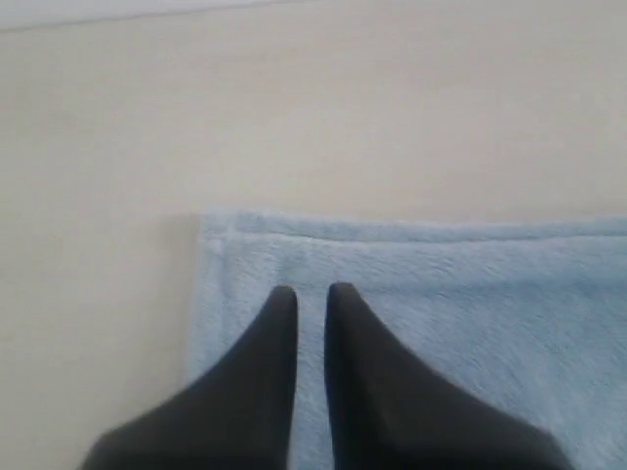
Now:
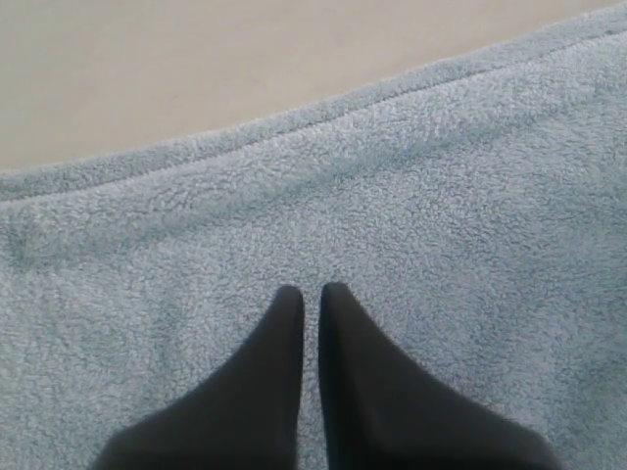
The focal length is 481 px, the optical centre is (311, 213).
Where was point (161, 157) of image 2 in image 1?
[401, 233]
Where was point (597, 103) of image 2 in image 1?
out of view
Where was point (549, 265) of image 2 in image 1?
out of view
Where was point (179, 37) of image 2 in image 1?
[425, 145]
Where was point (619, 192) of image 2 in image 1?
out of view
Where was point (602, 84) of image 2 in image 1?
out of view
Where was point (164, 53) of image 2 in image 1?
[412, 154]
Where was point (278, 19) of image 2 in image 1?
[504, 149]
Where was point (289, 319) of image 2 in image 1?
on the gripper
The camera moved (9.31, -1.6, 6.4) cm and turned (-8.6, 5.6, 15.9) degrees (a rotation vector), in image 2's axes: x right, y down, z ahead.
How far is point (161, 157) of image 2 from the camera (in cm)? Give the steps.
Match in image 1: (401, 233)
Lens distortion: small
With the camera's turn undone = (401, 233) rotated by (8.6, -5.6, -15.9) degrees = (346, 143)
Disparity in x = 346 - 161 = 185 px
Pixels from centre = 346 - 311 = 35 px
Depth = (focal length · move right - pixels from centre · move ahead) / disparity = (481 · 9.31 - 35 · 6.4) / 185 = (4478.11 - 224) / 185 = 4254.11 / 185 = 23.0 cm
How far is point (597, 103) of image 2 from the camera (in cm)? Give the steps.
Match in image 1: out of view, so can't triangulate
Estimated depth ≈ 25.1 cm
